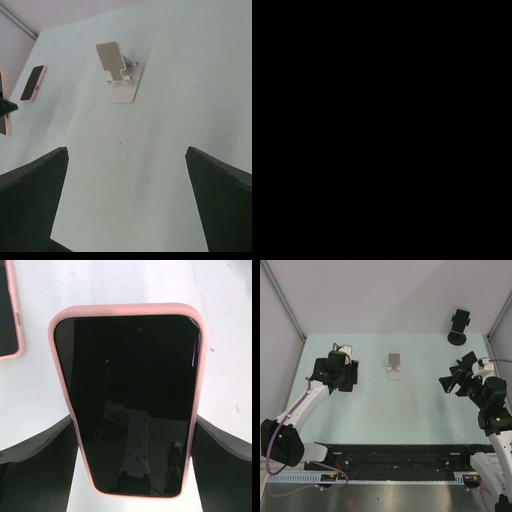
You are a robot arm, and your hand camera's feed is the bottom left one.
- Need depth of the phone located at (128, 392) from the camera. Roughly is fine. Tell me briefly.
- 4 inches from the camera.
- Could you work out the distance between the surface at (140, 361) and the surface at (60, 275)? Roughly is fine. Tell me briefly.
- roughly 11 inches
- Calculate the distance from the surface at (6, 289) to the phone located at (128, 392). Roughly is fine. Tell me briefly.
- Estimated: 12 inches.
